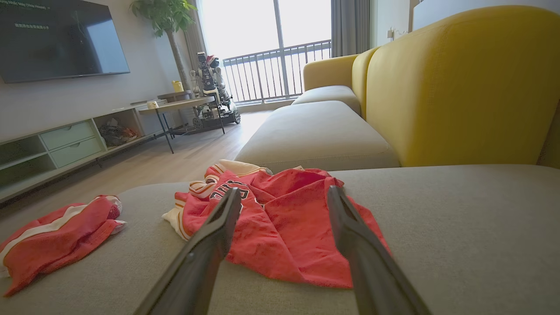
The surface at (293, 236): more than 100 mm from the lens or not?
yes
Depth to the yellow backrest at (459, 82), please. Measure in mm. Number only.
467
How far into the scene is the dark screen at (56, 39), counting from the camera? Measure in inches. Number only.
68.1
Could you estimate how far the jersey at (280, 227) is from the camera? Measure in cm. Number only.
28.4
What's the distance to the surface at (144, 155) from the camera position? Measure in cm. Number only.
219.0
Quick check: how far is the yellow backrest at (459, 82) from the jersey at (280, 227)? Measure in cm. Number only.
50.6
